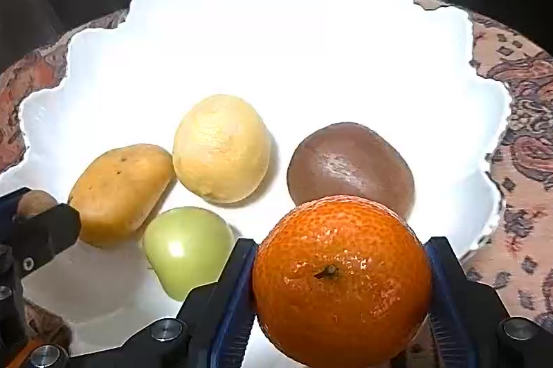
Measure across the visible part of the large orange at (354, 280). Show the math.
Real span ≈ 4.2 cm
Opposite edges: (255, 305), (427, 262)
Apparent span = √((427 - 255)² + (305 - 262)²) = 177 px
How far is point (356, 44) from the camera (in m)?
0.275
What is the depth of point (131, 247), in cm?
22.1
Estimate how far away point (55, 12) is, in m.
0.441
